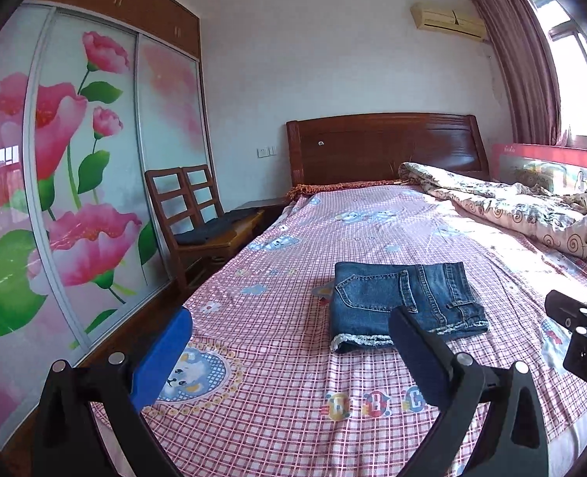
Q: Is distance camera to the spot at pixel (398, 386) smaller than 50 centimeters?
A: Yes.
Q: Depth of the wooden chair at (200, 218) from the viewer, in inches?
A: 58.0 inches.
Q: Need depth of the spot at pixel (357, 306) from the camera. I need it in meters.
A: 0.366 meters.
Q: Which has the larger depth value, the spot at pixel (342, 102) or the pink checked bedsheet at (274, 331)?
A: The spot at pixel (342, 102).
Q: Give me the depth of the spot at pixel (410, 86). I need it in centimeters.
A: 163.0 centimeters.
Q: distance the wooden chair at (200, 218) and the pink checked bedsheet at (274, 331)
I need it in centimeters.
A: 126.4 centimeters.
